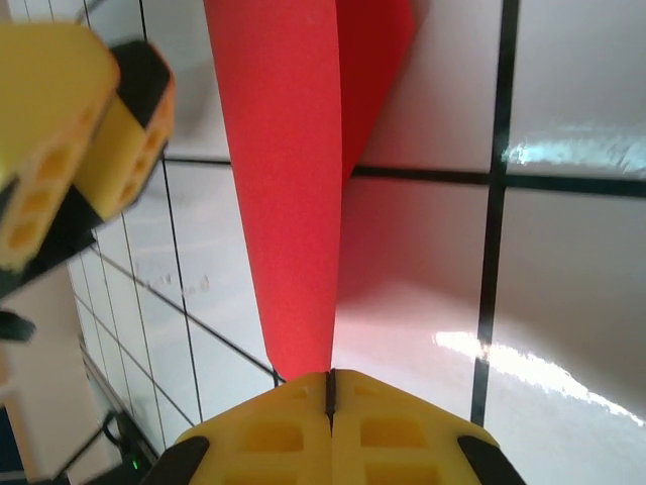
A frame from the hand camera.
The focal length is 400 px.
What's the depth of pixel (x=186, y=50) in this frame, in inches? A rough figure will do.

7 inches

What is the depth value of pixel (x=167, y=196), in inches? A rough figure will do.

10 inches

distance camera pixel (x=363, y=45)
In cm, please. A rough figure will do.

11 centimeters

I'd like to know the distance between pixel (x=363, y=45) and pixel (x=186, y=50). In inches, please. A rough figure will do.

5 inches

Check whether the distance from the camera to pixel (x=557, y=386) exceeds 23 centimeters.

no

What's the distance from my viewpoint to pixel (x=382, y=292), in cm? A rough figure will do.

13 centimeters

